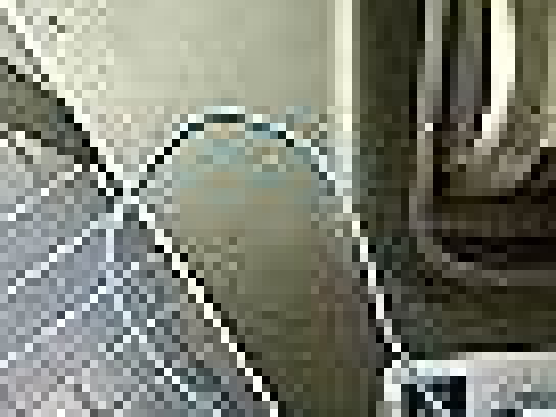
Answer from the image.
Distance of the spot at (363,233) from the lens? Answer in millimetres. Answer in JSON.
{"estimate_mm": 401}
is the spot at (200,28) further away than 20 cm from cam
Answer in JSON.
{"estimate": true}
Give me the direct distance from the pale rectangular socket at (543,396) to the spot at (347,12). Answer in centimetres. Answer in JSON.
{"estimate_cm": 25.0}
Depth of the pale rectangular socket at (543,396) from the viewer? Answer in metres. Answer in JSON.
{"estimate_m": 0.423}
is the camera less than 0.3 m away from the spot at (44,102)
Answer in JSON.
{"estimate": false}
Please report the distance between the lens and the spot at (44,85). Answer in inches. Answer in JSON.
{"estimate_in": 15.7}
